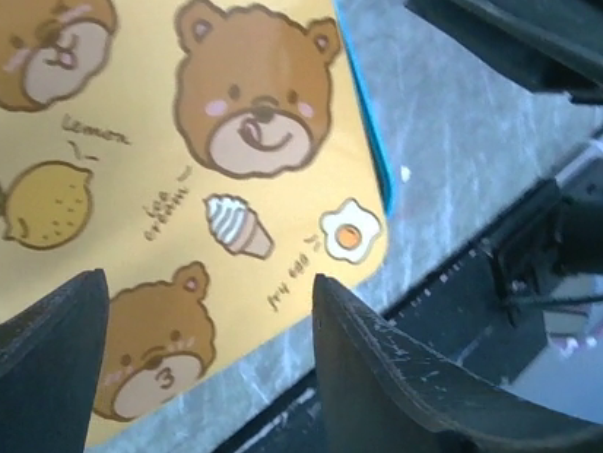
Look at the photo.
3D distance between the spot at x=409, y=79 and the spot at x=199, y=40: 22 cm
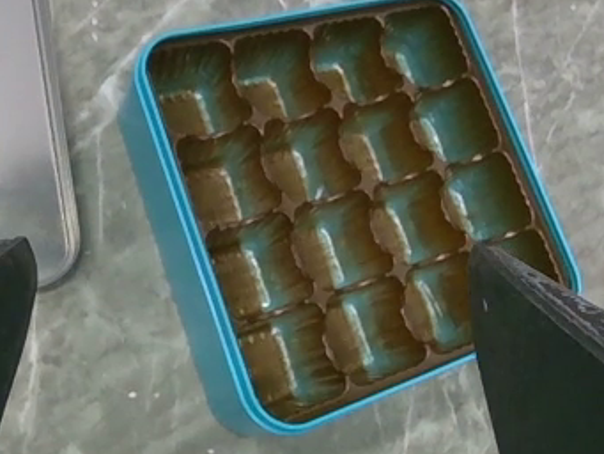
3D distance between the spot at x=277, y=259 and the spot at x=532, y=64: 23 cm
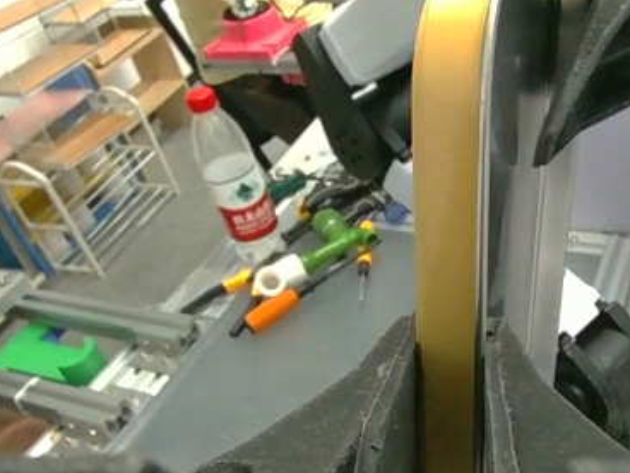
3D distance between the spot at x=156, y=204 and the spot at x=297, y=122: 139 cm
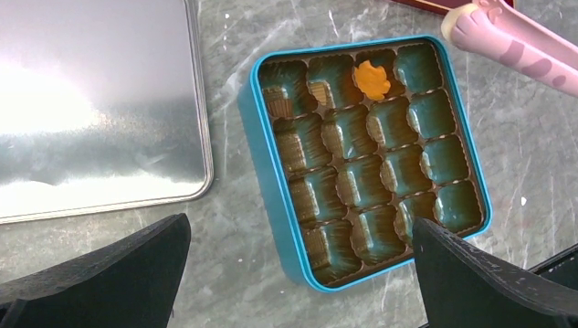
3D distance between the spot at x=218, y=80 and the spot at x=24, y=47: 14 cm
